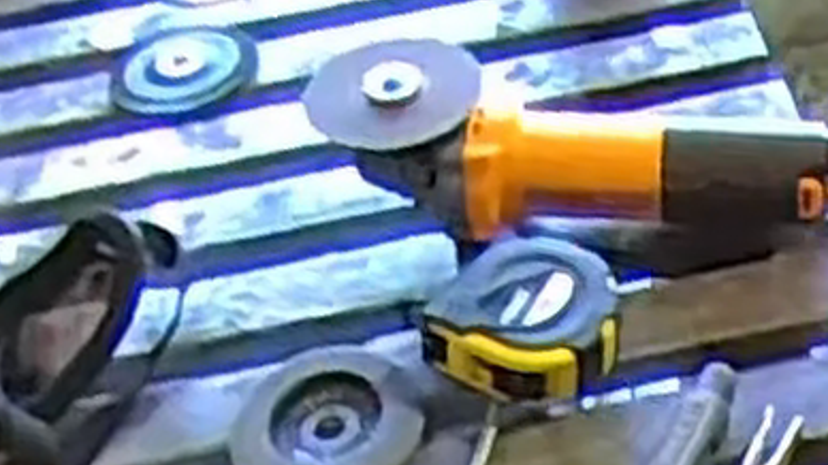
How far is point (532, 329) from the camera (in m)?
0.79
